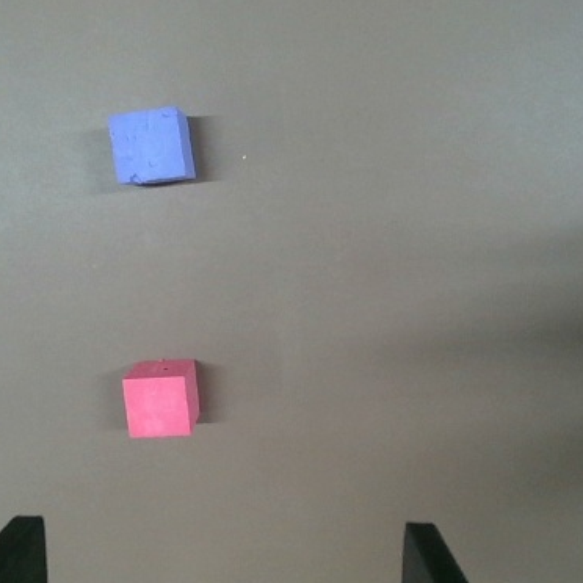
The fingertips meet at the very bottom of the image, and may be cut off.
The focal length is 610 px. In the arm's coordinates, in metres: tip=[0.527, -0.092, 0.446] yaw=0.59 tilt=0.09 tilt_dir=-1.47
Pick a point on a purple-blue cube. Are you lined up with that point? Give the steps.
Purple-blue cube: pixel (152, 148)
Going straight down, the gripper lands at: (272, 312)
Offset right in the image ≈ -0.099 m
Offset up in the image ≈ 0.156 m
Image right, in the arm's axes = (cos(yaw), sin(yaw)) = (cos(0.59), sin(0.59)) = (0.831, 0.556)
Image up, in the arm's axes = (-sin(yaw), cos(yaw)) = (-0.556, 0.831)
Move = offset right · image right + offset up · image up = -0.099 · (0.831, 0.556) + 0.156 · (-0.556, 0.831) = (-0.169, 0.075) m
Goal = tip + move = (0.527, -0.092) + (-0.169, 0.075) = (0.358, -0.017) m
Length of the move = √((-0.169)² + 0.075²) = 0.185 m
Lined up (within 0.02 m)? 0.185 ≥ 0.02, so no
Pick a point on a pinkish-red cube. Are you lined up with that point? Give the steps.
Pinkish-red cube: pixel (159, 389)
Going straight down, the gripper lands at: (272, 312)
Offset right in the image ≈ -0.107 m
Offset up in the image ≈ -0.062 m
Image right, in the arm's axes = (cos(yaw), sin(yaw)) = (cos(0.59), sin(0.59)) = (0.831, 0.556)
Image up, in the arm's axes = (-sin(yaw), cos(yaw)) = (-0.556, 0.831)
Move = offset right · image right + offset up · image up = -0.107 · (0.831, 0.556) + (-0.062) · (-0.556, 0.831) = (-0.054, -0.111) m
Goal = tip + move = (0.527, -0.092) + (-0.054, -0.111) = (0.473, -0.203) m
Length of the move = √((-0.054)² + (-0.111)²) = 0.123 m
Lined up (within 0.02 m)? 0.123 ≥ 0.02, so no
